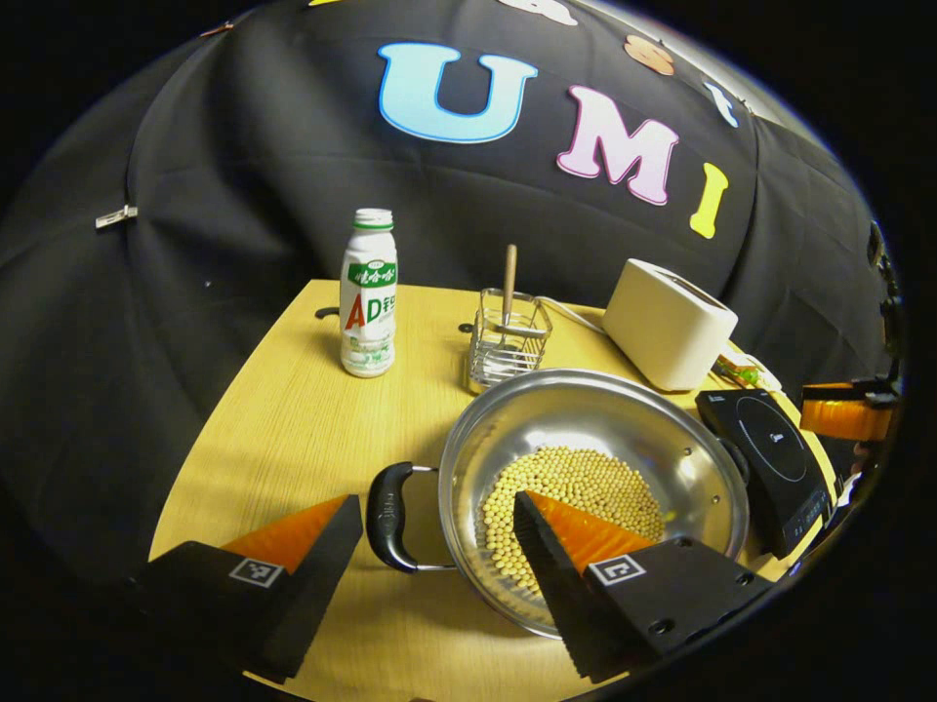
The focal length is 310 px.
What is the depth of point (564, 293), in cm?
73.9
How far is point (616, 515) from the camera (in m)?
0.214
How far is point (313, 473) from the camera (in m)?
0.223
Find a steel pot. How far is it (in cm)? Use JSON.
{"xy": [592, 409], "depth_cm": 28.7}
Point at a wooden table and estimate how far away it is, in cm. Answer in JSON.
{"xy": [300, 429], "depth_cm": 26.0}
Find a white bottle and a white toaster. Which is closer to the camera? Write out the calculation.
White bottle: pixel (368, 292), depth ≈ 28.1 cm
White toaster: pixel (666, 322), depth ≈ 37.8 cm
Comparison: 28.1 < 37.8
Answer: white bottle
